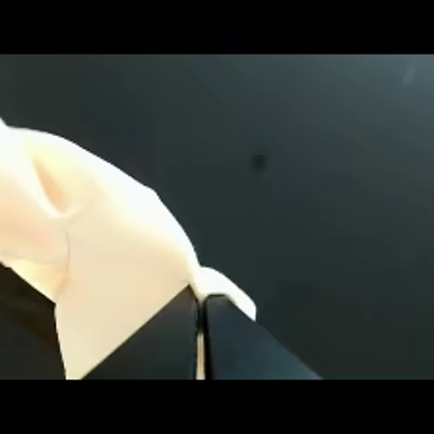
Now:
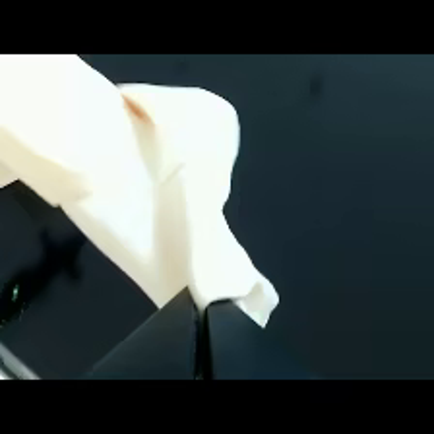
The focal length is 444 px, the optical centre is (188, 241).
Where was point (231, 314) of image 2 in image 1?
on the gripper
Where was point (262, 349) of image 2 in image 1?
on the gripper
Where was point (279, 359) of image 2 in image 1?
on the gripper
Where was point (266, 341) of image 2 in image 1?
on the gripper
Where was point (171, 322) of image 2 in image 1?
on the gripper
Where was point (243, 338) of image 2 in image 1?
on the gripper
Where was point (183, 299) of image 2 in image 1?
on the gripper
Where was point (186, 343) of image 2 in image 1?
on the gripper
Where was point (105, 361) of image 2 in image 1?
on the gripper
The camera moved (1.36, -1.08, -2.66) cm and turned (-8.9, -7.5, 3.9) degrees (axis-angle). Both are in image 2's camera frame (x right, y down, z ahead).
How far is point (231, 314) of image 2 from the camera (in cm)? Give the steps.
In image 1: it moves with the camera, so can't triangulate
Estimated depth ≈ 13.3 cm
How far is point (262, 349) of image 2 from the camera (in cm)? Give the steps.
In image 1: it moves with the camera, so can't triangulate
Estimated depth ≈ 11.1 cm
